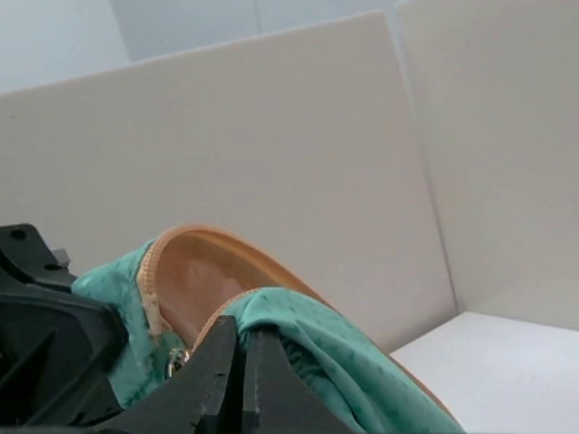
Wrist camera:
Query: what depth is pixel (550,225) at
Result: Its depth is about 33 inches.
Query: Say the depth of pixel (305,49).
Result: Roughly 35 inches.
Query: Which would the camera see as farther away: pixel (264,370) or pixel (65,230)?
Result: It would be pixel (65,230).
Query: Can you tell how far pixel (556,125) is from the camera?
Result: It's roughly 31 inches from the lens.
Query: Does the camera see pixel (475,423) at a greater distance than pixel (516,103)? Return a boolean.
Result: False
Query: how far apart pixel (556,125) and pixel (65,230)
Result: Around 26 inches, point to point.
